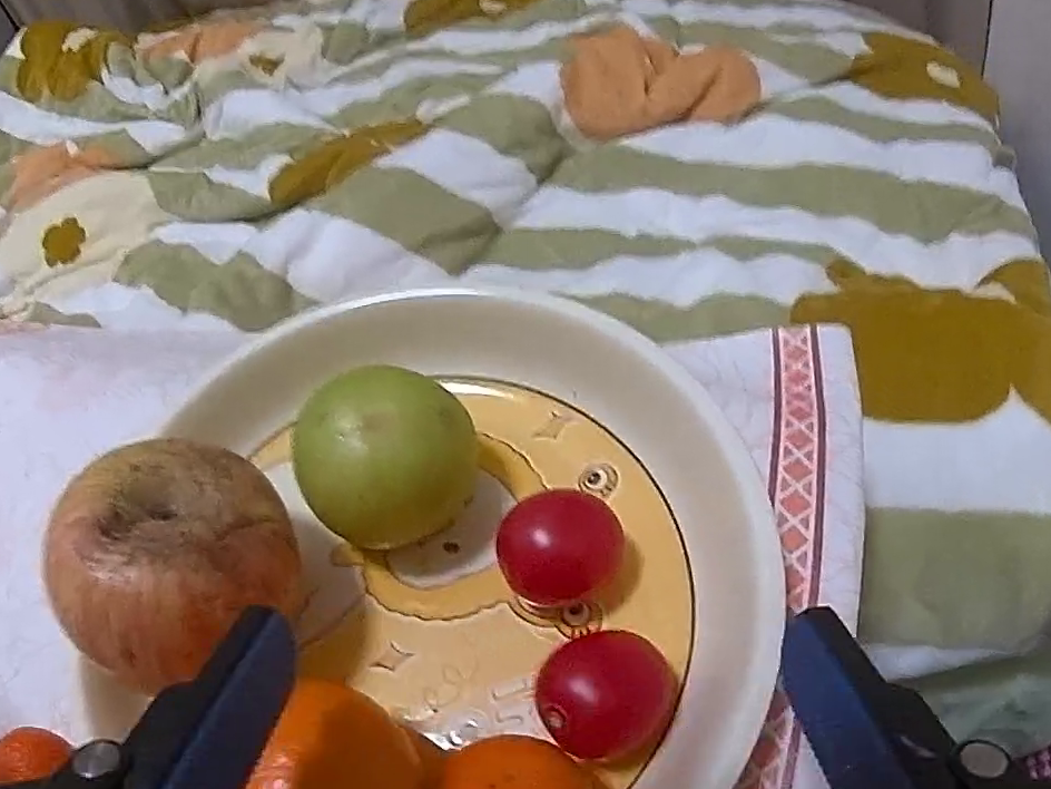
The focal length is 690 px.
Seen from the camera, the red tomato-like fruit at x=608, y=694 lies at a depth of 14.4 cm.
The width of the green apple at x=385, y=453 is 5.0 cm.
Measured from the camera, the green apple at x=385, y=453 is 16.7 cm away.
